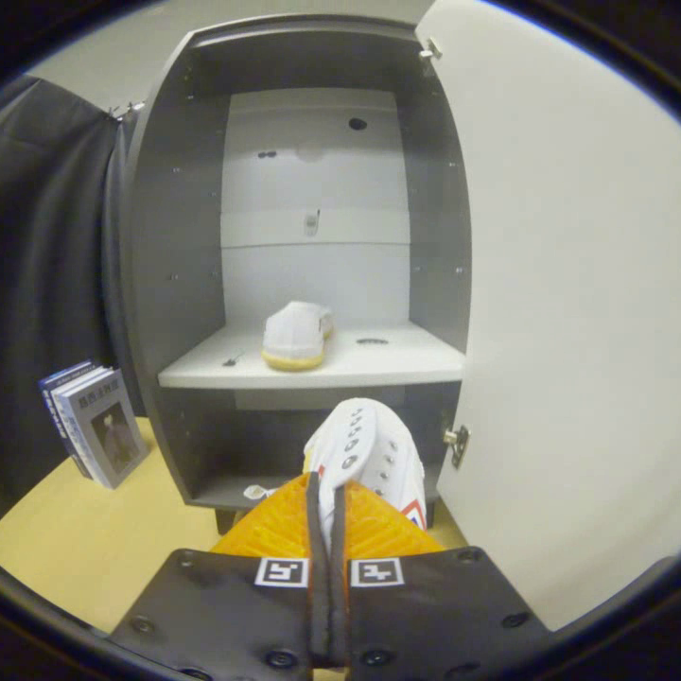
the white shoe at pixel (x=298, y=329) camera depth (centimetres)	29.1
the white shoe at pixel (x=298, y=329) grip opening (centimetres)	5.9
